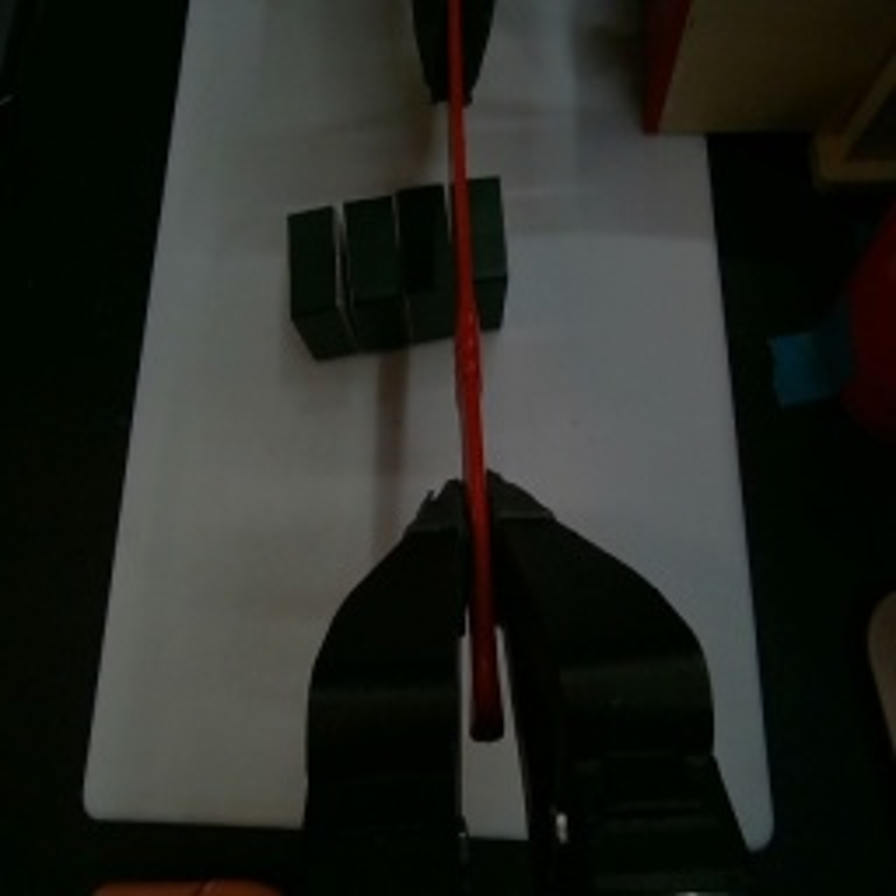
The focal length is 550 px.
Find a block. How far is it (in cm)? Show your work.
Location: (316, 253)
Endpoints: (291, 287), (340, 281)
Apparent size = √((340 - 291)² + (287 - 281)²) = 49 px
True size ≈ 1.9 cm
Depth = focal length × true size / apparent size = 550 × 1.9 / 49 = 21.3 cm
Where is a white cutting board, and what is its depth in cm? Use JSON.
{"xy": [267, 481], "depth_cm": 23.7}
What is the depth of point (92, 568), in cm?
23.4
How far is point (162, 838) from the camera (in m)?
0.214
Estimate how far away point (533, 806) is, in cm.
10.3
